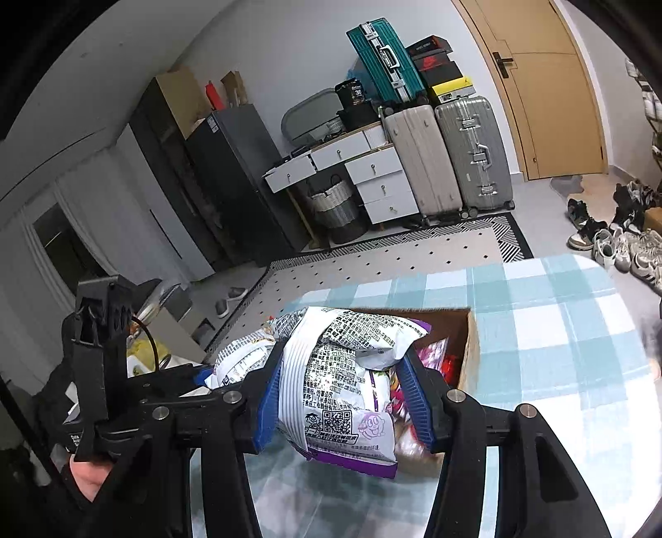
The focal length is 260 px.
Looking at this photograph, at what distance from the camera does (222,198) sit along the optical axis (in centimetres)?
225.4

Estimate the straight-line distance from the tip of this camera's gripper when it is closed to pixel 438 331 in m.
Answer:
0.24

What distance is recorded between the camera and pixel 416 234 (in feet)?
5.82

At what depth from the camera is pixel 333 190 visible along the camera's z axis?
6.359 ft

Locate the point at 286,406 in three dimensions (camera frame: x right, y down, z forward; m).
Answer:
(-0.024, 0.052, 0.099)

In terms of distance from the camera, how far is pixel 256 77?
5.711ft

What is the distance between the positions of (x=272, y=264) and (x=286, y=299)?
0.80 m

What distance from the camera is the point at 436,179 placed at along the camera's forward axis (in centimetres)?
160.0

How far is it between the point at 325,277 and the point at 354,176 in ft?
2.59

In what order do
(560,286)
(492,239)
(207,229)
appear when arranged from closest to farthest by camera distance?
(560,286), (492,239), (207,229)

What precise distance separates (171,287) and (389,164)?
190.5 centimetres

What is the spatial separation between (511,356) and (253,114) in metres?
2.67

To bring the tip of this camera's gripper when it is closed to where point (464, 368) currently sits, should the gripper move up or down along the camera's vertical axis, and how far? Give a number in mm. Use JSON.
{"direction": "down", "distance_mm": 43}

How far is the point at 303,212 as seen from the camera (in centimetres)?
222.7

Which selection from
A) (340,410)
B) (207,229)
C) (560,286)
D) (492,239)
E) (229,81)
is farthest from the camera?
(207,229)

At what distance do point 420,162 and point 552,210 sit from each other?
40.51 inches

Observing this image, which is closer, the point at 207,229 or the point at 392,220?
the point at 392,220

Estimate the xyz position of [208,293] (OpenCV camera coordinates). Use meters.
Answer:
(-1.595, 0.091, 2.721)

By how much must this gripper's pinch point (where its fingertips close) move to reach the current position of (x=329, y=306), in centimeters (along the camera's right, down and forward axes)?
(-3.5, 1.4, 49.6)

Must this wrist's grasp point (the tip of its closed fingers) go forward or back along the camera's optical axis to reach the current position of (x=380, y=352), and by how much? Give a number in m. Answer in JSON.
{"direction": "back", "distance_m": 0.024}

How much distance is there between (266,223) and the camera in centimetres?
225.6

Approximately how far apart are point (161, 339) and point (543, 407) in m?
1.59

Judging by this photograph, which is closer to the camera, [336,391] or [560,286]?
[336,391]

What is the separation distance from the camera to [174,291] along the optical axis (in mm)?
1680

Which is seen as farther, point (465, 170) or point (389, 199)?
point (389, 199)

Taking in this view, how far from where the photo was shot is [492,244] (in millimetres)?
1324

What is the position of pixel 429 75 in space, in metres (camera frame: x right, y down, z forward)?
(0.587, -1.421, 1.199)
